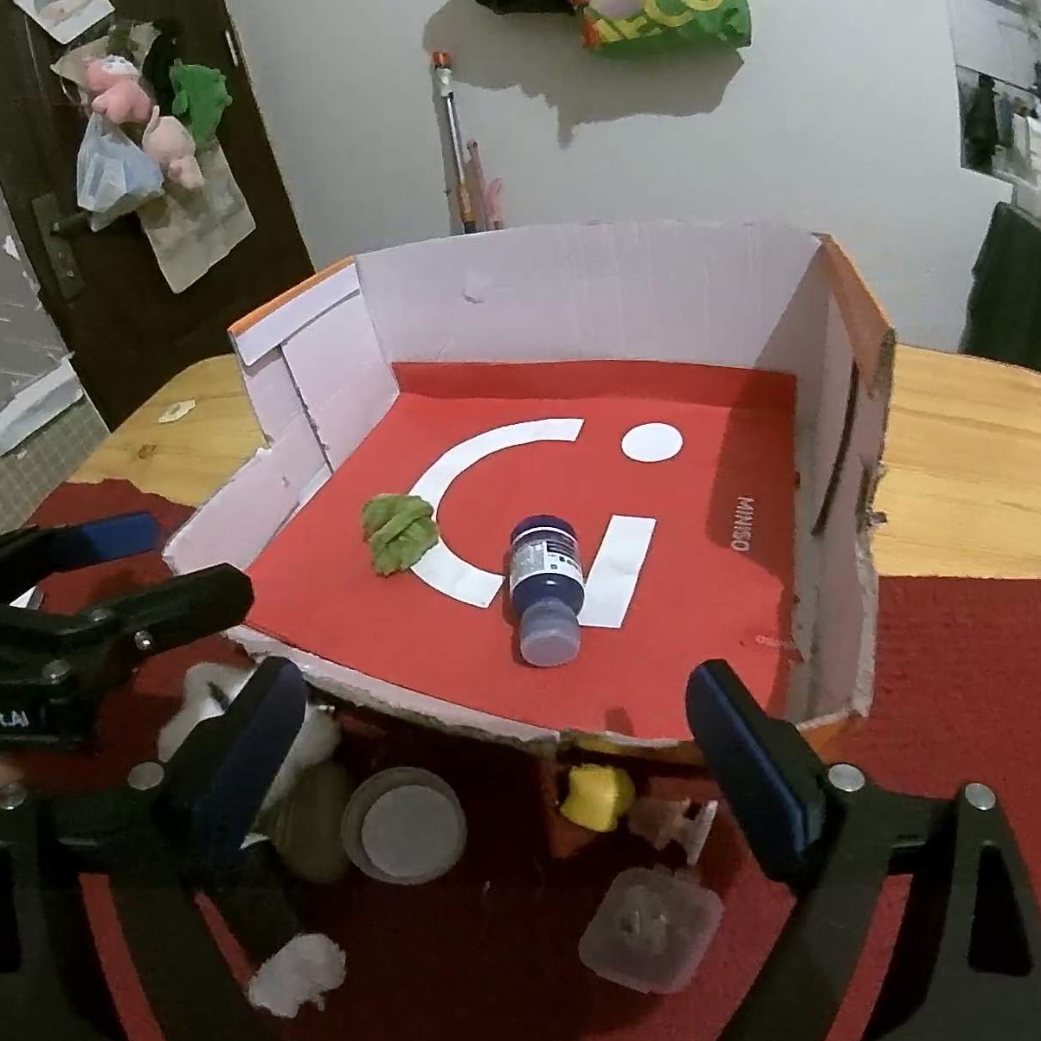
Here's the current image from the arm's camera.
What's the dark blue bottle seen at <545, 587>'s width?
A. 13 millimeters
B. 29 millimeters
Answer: B
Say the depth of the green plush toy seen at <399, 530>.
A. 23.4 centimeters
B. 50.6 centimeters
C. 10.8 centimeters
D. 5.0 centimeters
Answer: A
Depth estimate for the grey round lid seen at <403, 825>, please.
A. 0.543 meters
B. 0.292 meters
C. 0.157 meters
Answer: C
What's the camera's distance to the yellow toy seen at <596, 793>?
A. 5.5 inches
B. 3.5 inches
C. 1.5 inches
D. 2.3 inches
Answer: A
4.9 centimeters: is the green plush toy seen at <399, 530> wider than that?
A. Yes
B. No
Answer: B
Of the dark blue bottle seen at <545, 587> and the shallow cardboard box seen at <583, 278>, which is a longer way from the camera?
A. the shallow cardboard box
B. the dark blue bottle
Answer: A
